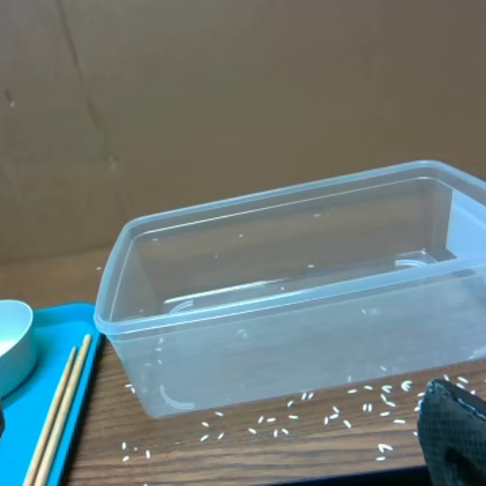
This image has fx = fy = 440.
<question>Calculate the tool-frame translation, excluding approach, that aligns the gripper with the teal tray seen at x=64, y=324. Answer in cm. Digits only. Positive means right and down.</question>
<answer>[-16.0, 21.0]</answer>
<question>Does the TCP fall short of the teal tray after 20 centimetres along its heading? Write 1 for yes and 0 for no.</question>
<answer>1</answer>
